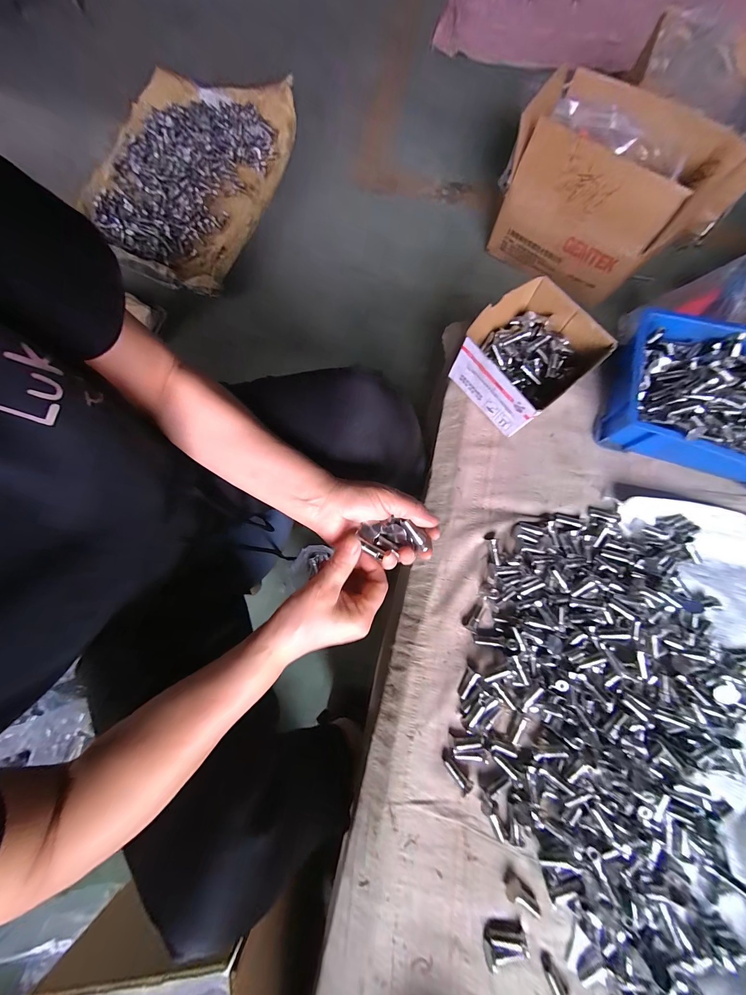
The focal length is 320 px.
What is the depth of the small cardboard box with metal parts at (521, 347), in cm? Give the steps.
Endpoints: (473, 403), (577, 304)
Actual span ≈ 19.6 cm
Apparent span = √((577 − 473)² + (403 − 304)²) = 144 px
Depth = focal length × actual span / apparent span = 320 × 19.6 / 144 = 43.6 cm
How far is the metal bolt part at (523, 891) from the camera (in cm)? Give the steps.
Endpoints: (503, 875), (540, 917)
Actual span ≈ 5.9 cm
Apparent span = √((540 − 503)² + (917 − 875)²) = 56 px
Depth = focal length × actual span / apparent span = 320 × 5.9 / 56 = 33.7 cm
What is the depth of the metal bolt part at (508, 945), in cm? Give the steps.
Endpoints: (495, 918), (495, 973)
Actual span ≈ 5.7 cm
Apparent span = 973 − 918 = 55 px
Depth = focal length × actual span / apparent span = 320 × 5.7 / 55 = 33.2 cm
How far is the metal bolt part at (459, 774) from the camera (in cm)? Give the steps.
Endpoints: (444, 747), (470, 791)
Actual span ≈ 5.8 cm
Apparent span = √((470 − 444)² + (791 − 747)²) = 51 px
Depth = focal length × actual span / apparent span = 320 × 5.8 / 51 = 36.4 cm
